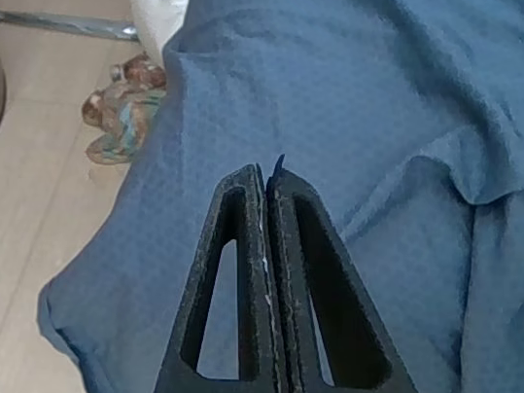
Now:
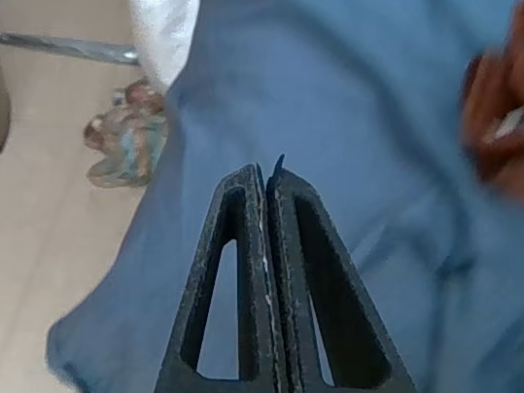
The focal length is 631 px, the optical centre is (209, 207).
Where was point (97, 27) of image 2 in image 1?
[95, 4]
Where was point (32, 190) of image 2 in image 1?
[29, 168]
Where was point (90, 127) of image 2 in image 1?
[89, 104]
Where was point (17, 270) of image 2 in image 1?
[14, 250]
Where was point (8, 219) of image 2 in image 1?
[4, 198]
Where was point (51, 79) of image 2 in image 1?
[47, 56]
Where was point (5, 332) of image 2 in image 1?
[2, 312]
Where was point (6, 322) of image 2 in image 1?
[3, 303]
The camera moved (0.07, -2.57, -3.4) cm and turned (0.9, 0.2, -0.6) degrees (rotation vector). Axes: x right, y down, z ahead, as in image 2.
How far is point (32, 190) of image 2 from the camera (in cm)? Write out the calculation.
Match in image 1: (29, 168)
Lens distortion: small
Without the rotation = (29, 168) rotated by (-0.9, -0.2, 0.6) degrees = (27, 176)
Shift in y = 176 - 190 = -14 px
Pixels from centre = 176 - 207 = -31 px
Depth = (focal length * move down - pixels from centre * move ahead) / shift = (631 * (-2.57) - (-31) * (-3.4)) / (-14) = (-1621.67 - 105.4) / (-14) = -1727.07 / (-14) = 123.4 cm
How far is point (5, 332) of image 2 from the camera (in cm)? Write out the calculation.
Match in image 1: (2, 312)
Lens distortion: small
Without the rotation = (2, 312) rotated by (-0.9, -0.2, 0.6) degrees = (-2, 320)
Shift in y = 320 - 332 = -12 px
Pixels from centre = 320 - 207 = 113 px
Depth = (focal length * move down - pixels from centre * move ahead) / shift = (631 * (-2.57) - 113 * (-3.4)) / (-12) = (-1621.67 - (-384.2)) / (-12) = -1237.47 / (-12) = 103.1 cm
